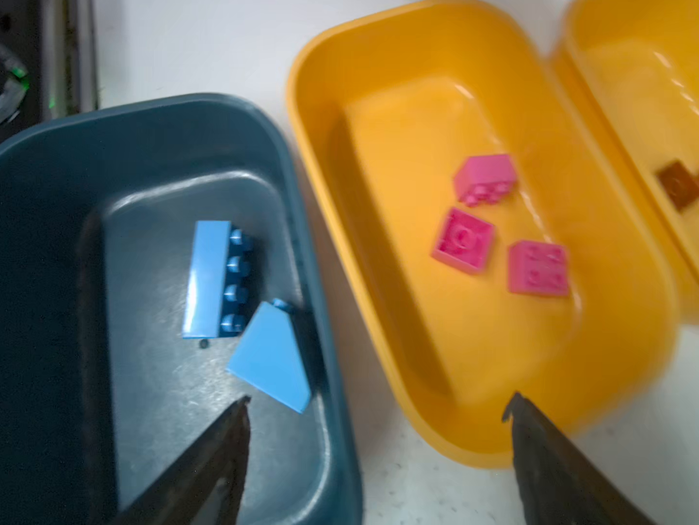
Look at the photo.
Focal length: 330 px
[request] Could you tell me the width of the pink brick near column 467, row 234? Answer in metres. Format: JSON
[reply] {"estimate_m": 0.034}
